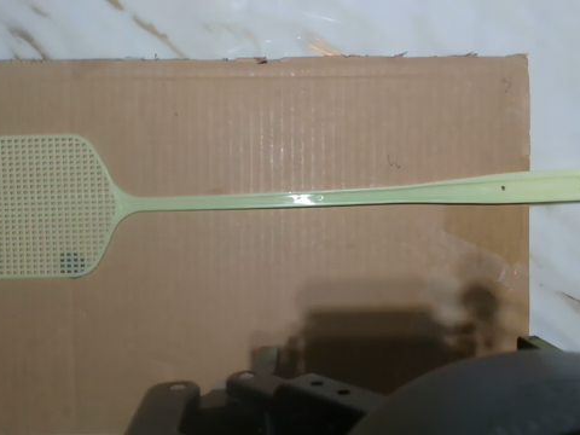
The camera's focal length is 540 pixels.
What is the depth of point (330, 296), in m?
0.423
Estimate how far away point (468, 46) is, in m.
0.421
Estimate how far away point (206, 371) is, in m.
0.426
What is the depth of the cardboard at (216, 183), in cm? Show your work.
Actual span ~ 24.6 cm
Edges: (215, 62), (218, 379)
Apparent span = sqrt((218 - 215)**2 + (379 - 62)**2) = 317 px
Depth = focal length * actual span / apparent span = 540 * 24.6 / 317 = 41.9 cm
